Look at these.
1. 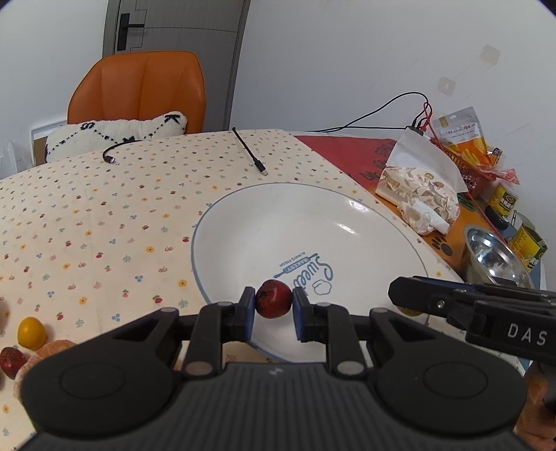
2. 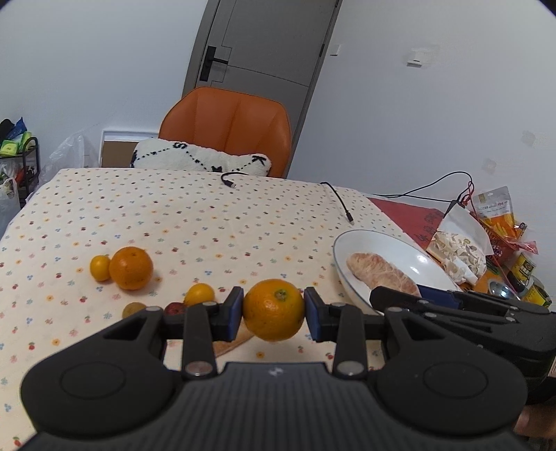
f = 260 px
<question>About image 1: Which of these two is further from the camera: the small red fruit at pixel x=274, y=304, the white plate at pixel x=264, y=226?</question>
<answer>the white plate</answer>
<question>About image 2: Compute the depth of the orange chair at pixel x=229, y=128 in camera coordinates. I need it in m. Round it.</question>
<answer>0.90 m</answer>
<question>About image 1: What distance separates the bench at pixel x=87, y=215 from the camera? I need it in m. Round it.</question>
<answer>0.24 m</answer>
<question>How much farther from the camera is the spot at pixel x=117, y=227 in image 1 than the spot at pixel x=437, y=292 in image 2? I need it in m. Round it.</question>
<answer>0.06 m</answer>
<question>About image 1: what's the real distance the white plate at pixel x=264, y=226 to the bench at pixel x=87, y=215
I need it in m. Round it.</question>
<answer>0.21 m</answer>
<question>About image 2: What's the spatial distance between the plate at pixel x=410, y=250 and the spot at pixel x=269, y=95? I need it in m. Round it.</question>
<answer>1.58 m</answer>
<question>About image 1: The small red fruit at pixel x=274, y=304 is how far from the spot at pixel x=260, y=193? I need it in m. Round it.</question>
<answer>0.15 m</answer>
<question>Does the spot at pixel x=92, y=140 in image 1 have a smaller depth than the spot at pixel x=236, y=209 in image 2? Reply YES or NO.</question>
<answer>NO</answer>
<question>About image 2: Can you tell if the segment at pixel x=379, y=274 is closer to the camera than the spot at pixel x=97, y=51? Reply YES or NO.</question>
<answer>YES</answer>
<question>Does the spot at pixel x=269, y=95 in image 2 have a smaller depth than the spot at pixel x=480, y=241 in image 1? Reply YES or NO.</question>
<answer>NO</answer>
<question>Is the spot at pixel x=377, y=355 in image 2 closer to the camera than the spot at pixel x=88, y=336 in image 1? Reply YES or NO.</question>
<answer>NO</answer>
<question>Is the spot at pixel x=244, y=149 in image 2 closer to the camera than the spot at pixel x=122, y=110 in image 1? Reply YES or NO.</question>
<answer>NO</answer>
